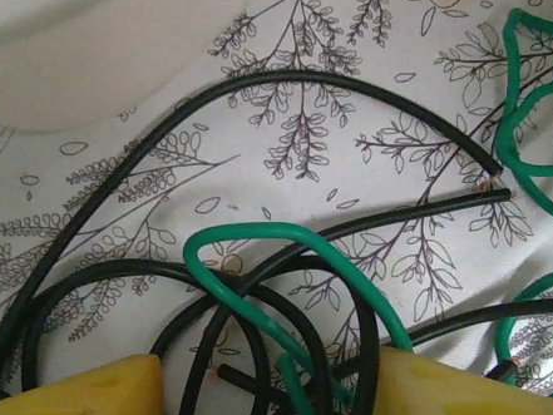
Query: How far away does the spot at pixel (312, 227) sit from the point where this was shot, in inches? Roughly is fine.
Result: 5 inches.
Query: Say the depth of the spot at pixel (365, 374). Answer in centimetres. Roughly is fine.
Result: 8 centimetres.
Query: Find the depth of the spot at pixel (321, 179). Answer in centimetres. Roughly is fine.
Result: 12 centimetres.
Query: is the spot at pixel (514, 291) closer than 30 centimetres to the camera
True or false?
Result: True.
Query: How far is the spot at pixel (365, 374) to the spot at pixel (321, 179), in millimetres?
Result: 51 millimetres.
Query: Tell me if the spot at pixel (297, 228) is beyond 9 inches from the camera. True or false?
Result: False.
